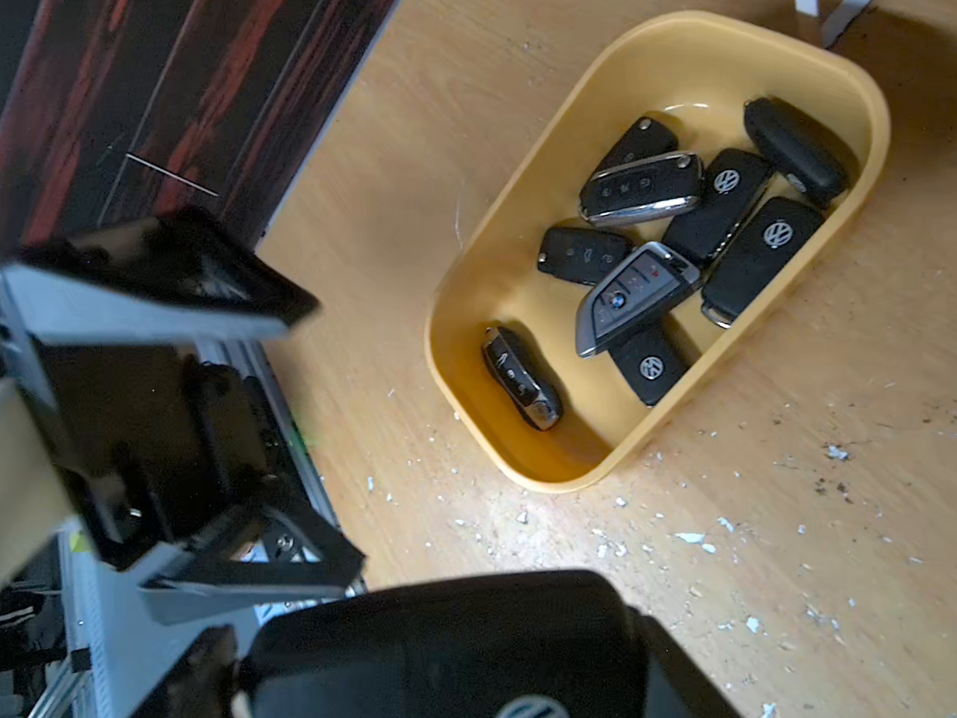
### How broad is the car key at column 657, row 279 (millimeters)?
Probably around 36 mm.

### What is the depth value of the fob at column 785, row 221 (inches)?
Estimated at 10.7 in.

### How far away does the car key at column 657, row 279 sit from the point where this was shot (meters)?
0.303 m from the camera.

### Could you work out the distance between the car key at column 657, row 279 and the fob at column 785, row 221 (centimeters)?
Looks like 6.6 cm.

